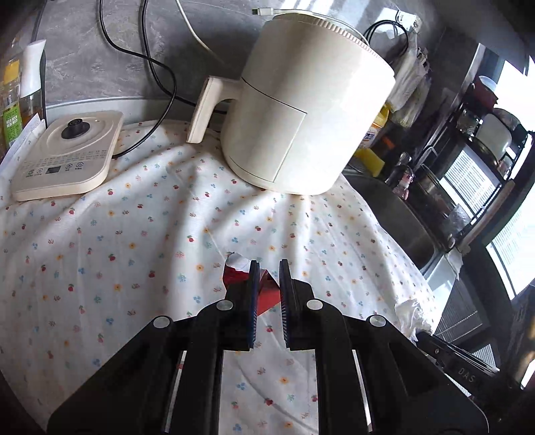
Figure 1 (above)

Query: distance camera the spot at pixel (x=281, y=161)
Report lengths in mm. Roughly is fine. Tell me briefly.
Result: Somewhere near 269 millimetres.
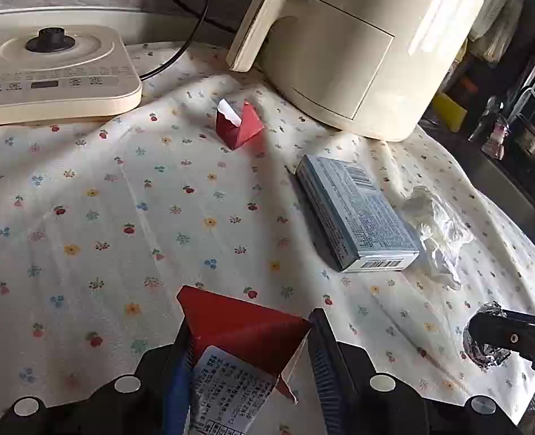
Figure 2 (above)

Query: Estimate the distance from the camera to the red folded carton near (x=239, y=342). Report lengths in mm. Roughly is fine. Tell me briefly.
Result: Depth: 99 millimetres.
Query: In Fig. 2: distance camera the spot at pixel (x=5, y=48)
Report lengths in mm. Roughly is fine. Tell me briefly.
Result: The spot at pixel (x=5, y=48) sits about 256 millimetres away.
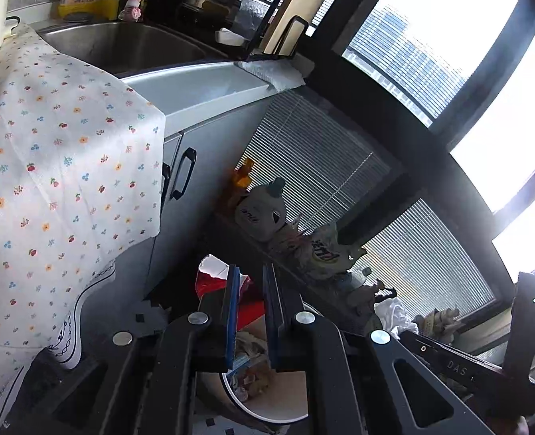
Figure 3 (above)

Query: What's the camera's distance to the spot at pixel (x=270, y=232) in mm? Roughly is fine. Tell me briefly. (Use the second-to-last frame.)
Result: Roughly 231 millimetres from the viewpoint.
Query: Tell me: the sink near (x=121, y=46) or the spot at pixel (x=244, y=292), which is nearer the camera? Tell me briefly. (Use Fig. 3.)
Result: It looks like the spot at pixel (x=244, y=292) is nearer.
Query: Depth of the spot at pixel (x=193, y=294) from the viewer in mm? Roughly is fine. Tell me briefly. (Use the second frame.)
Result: That's 111 millimetres.
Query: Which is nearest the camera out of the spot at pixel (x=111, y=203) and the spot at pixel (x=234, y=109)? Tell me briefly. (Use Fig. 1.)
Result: The spot at pixel (x=111, y=203) sits closer.
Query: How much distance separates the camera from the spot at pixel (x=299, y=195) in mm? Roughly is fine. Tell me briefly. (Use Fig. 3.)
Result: I'd say 866 millimetres.
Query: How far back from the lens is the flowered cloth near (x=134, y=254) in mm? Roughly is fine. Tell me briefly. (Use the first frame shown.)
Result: Roughly 169 millimetres.
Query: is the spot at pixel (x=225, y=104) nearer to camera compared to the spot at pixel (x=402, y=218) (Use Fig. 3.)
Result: yes
